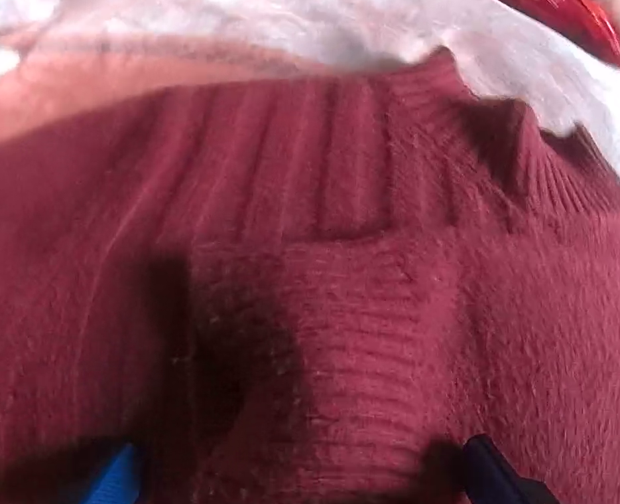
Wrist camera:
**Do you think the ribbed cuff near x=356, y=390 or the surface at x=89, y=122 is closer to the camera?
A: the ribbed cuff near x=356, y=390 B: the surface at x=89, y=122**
A

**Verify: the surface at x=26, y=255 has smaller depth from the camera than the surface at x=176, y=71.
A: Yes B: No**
A

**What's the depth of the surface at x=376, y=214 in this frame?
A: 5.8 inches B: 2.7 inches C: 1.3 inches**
A

